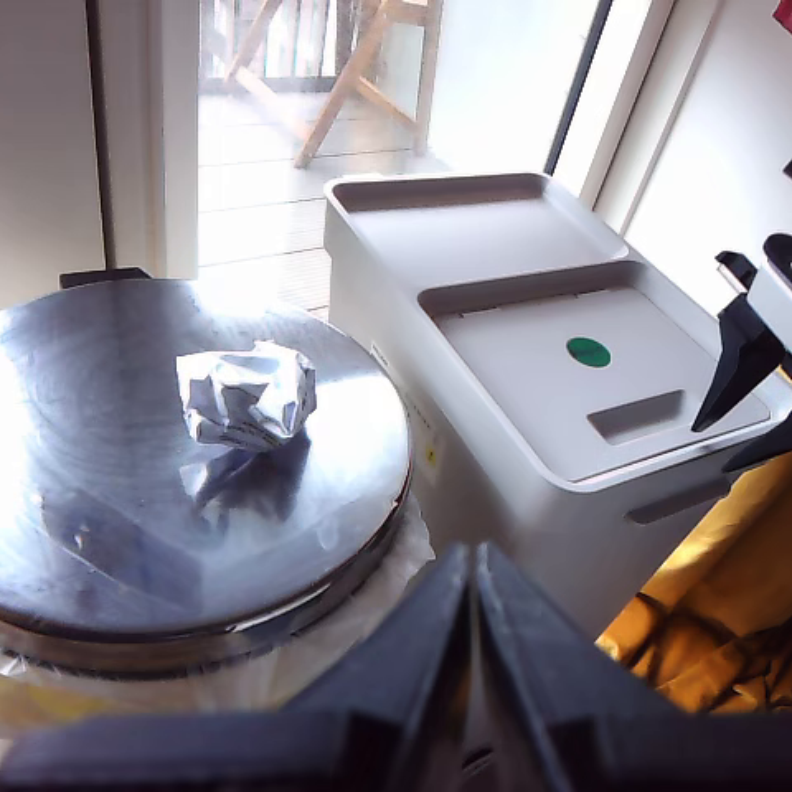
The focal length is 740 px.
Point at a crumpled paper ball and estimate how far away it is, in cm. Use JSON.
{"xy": [246, 395], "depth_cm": 40.7}
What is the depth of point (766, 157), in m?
0.993
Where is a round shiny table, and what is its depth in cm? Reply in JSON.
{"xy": [58, 497], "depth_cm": 37.9}
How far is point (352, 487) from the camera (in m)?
0.428
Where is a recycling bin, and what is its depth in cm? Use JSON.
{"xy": [485, 479], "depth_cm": 50.3}
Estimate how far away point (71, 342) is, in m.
0.466
